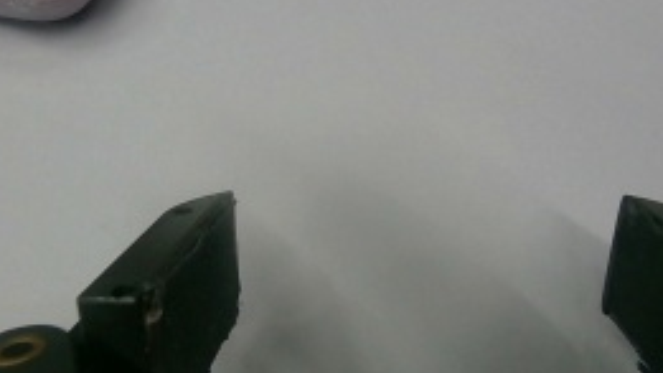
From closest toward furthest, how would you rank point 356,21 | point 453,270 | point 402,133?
point 453,270
point 402,133
point 356,21

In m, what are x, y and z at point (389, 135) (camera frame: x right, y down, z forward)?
(0.016, -0.014, 0.151)

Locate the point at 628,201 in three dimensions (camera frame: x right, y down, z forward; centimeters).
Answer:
(5.1, 0.3, 9.1)

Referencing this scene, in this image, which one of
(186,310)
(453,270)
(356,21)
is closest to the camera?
(186,310)

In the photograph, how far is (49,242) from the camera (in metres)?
0.131

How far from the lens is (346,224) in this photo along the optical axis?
0.135 m

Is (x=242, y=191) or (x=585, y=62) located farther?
(x=585, y=62)

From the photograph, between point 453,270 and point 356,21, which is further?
point 356,21

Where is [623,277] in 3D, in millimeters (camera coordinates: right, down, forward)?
(50, 16, 91)

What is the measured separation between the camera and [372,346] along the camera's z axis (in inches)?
4.61

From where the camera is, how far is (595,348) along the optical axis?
11.6cm

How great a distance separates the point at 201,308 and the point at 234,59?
0.103m

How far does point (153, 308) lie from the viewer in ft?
0.222

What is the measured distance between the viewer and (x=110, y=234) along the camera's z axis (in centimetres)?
13.2

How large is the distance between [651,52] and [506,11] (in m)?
0.048

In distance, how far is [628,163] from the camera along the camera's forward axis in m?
0.145

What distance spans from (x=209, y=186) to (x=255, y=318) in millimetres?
38

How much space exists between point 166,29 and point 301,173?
0.069 m

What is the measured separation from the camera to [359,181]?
5.59 inches

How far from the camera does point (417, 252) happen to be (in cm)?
13.0

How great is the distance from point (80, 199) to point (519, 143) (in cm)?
11.4

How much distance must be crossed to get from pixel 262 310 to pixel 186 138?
0.177ft

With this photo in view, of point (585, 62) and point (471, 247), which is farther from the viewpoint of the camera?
point (585, 62)
